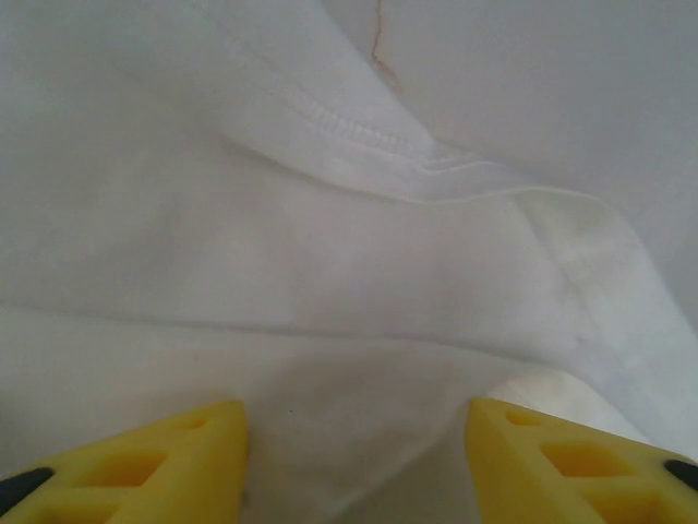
- If I'm looking through this camera, how far away is the t-shirt located at [349, 241]? I need it in m. Number only.
= 0.113
- If I'm looking through this camera, how far away is the spot at pixel [279, 227]? I need it in m. Number only.
= 0.111
- If I'm looking through this camera, how far away is the spot at pixel [288, 86]? I need it in m. Number only.
= 0.121
- If I'm looking through this camera, how far away is the spot at pixel [20, 442]? I need it in m. Number only.
= 0.093
- If I'm looking through this camera, how far away is the spot at pixel [372, 93]? I need it in m. Number only.
= 0.124
- If I'm looking through this camera, how far away is the spot at pixel [107, 76]? I need it in m. Number only.
= 0.116
- Find the real distance, not the image one, between the t-shirt located at [349, 241] and the spot at pixel [20, 442]. I need it in m. Number only.
= 0.087
- distance from camera to the spot at pixel [447, 312]? I need it in m. Number only.
= 0.111
